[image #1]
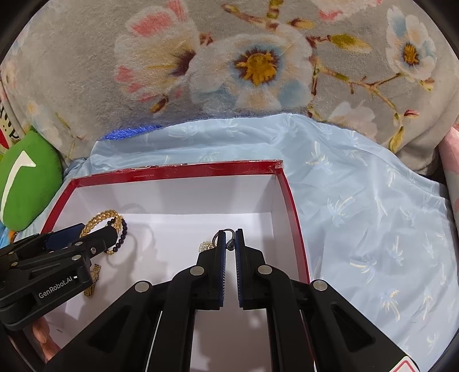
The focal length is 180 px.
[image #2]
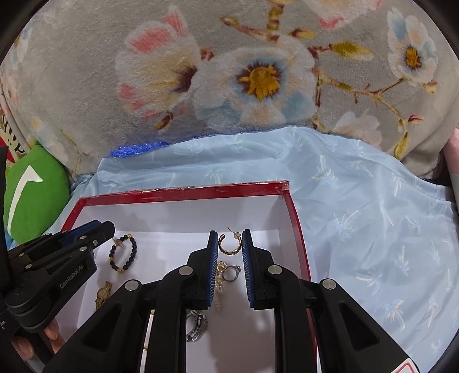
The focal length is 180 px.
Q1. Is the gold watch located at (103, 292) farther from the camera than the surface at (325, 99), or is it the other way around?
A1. surface at (325, 99)

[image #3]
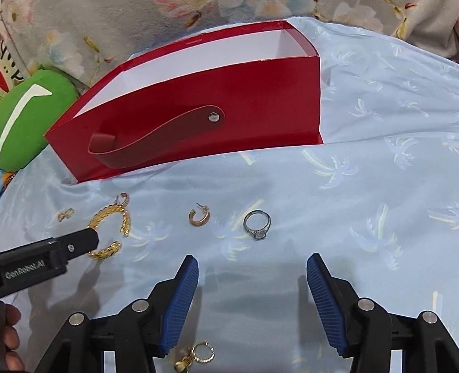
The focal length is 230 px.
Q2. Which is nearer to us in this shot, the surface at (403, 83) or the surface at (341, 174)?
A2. surface at (341, 174)

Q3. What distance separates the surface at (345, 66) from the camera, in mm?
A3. 321

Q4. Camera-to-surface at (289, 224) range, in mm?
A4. 161

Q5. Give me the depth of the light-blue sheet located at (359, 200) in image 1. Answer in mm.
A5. 214

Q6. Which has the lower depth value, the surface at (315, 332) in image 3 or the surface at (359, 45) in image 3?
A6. surface at (315, 332) in image 3

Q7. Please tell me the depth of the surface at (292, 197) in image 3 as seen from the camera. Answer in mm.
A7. 177

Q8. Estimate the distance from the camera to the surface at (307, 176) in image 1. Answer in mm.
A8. 245

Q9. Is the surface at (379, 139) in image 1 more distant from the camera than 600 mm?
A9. No

